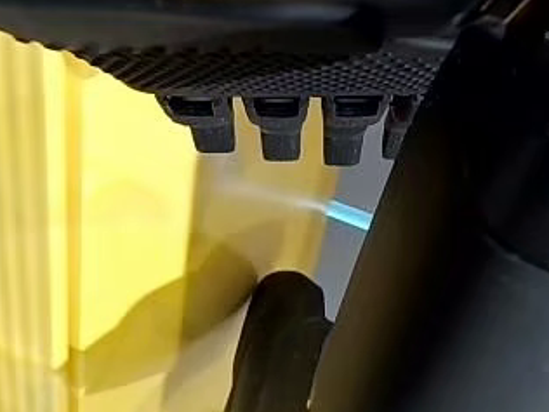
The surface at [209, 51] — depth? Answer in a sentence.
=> It's 7.4 cm away.
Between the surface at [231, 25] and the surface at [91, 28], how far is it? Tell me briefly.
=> Close to 1.8 cm.
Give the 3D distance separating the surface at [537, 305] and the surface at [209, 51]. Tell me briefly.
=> Just about 5.4 cm.
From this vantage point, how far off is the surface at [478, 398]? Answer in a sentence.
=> Its depth is about 6.6 cm.
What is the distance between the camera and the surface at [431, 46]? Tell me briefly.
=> Depth: 6.8 cm.
